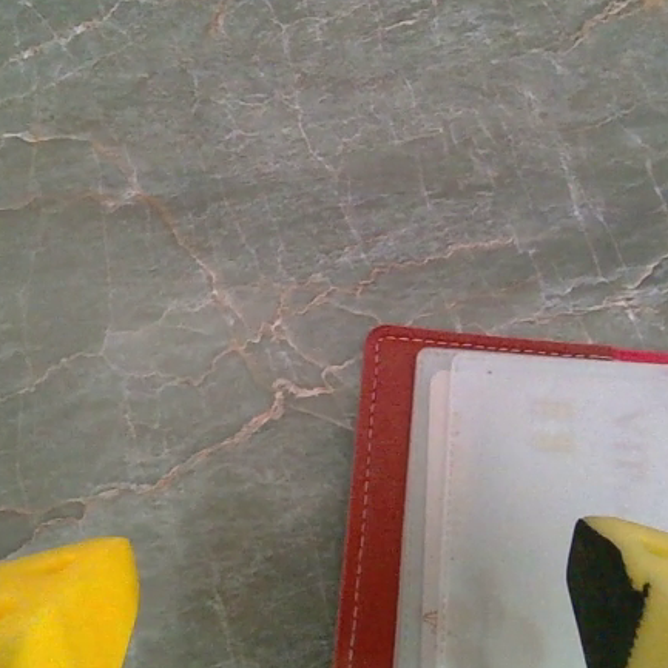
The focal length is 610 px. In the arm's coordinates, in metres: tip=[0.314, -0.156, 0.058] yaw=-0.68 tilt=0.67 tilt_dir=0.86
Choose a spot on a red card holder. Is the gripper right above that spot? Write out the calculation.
Red card holder: pixel (372, 548)
Going straight down, the gripper lands at: (349, 523)
Offset right in the image: about 0.005 m
Offset up in the image: about -0.006 m
Image right, in the arm's axes = (cos(yaw), sin(yaw)) = (cos(-0.68), sin(-0.68)) = (0.778, -0.629)
Image up, in the arm's axes = (-sin(yaw), cos(yaw)) = (0.629, 0.778)
Move = offset right * image right + offset up * image up = 0.005 * (0.778, -0.629) + (-0.006) * (0.629, 0.778) = (0.000, -0.008) m
Target = tip + move = (0.314, -0.156) + (0.000, -0.008) = (0.314, -0.164) m
Length of the move = sqrt(0.000^2 + (-0.008)^2) = 0.008 m
Lined up (within 0.02 m)? 0.008 < 0.02, so yes
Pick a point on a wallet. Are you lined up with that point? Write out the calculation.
Wallet: pixel (495, 441)
Going straight down, the gripper lands at: (349, 523)
Offset right in the image: about 0.032 m
Offset up in the image: about 0.017 m
Image right, in the arm's axes = (cos(yaw), sin(yaw)) = (cos(-0.68), sin(-0.68)) = (0.778, -0.629)
Image up, in the arm's axes = (-sin(yaw), cos(yaw)) = (0.629, 0.778)
Move = offset right * image right + offset up * image up = 0.032 * (0.778, -0.629) + 0.017 * (0.629, 0.778) = (0.036, -0.007) m
Target = tip + move = (0.314, -0.156) + (0.036, -0.007) = (0.350, -0.163) m
Length of the move = sqrt(0.036^2 + (-0.007)^2) = 0.037 m
Lined up (within 0.02 m)? 0.037 >= 0.02, so no
